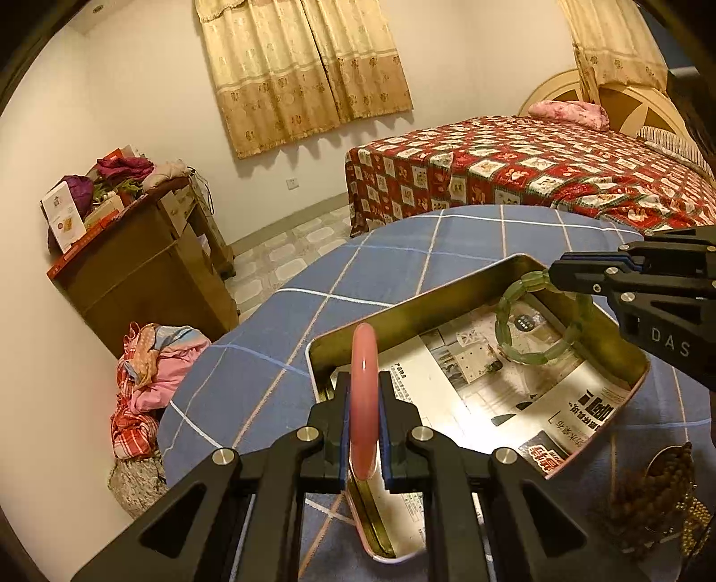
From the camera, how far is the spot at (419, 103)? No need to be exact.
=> roughly 194 centimeters
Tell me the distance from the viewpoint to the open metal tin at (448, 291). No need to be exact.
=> roughly 21 centimeters
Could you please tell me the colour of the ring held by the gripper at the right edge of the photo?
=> Translucent green
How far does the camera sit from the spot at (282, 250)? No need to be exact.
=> roughly 189 centimeters
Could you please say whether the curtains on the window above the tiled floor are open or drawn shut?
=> Drawn shut
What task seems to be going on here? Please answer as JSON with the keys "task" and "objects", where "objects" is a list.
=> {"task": "moving ring-shaped items into or out of a tray with two grippers", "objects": ["pink ring-shaped item", "green beaded ring", "rectangular tray"]}
